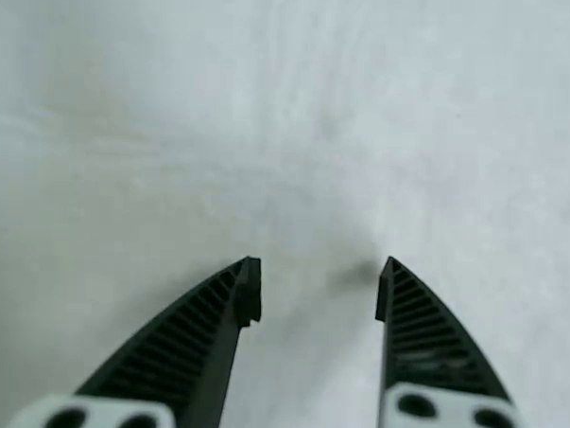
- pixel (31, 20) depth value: 13cm.
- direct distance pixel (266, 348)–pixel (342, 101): 8cm.
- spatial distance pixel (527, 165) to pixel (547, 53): 3cm.
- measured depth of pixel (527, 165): 13cm.
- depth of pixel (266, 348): 13cm.
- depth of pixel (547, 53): 12cm.
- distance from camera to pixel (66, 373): 14cm.
